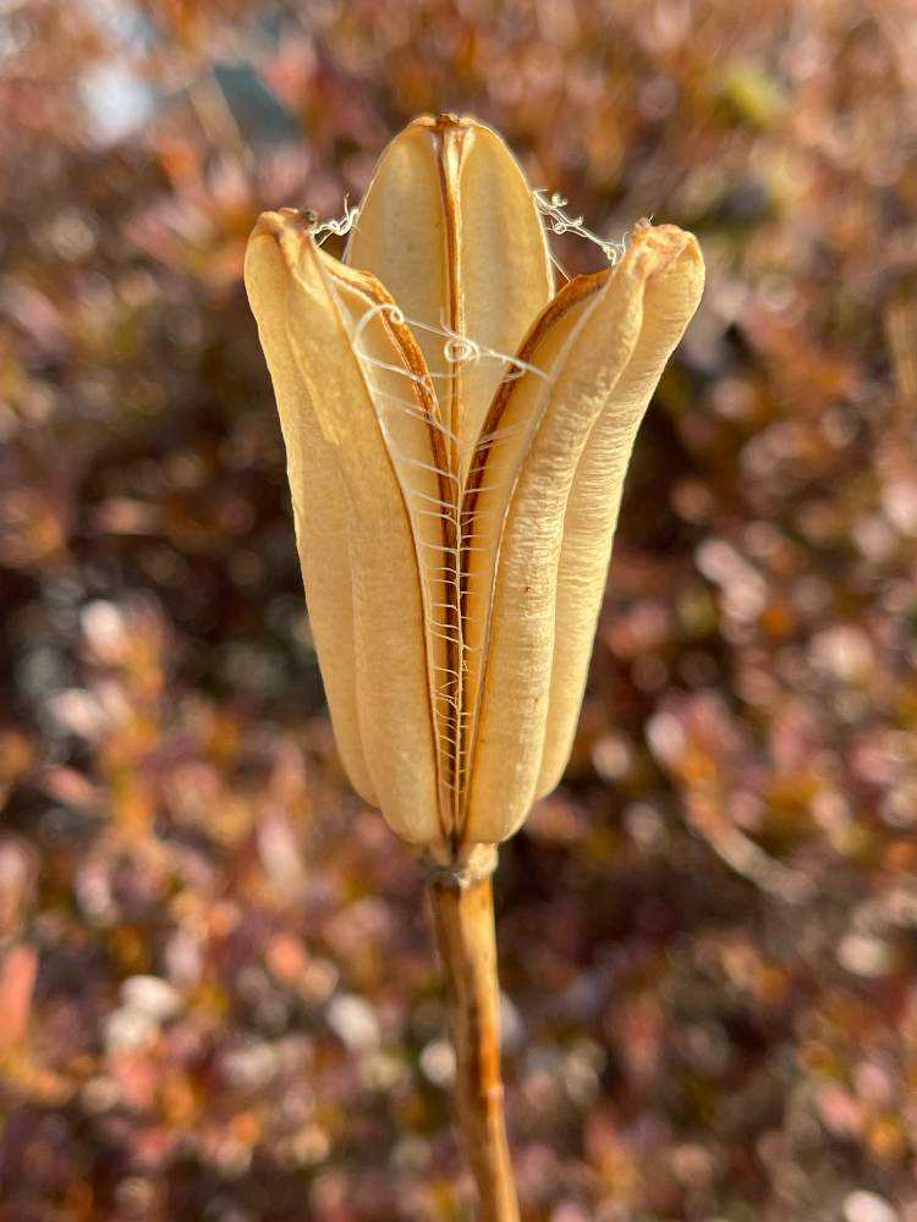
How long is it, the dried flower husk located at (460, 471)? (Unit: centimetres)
about 5.1 cm
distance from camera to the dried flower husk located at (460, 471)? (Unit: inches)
about 4.4 in
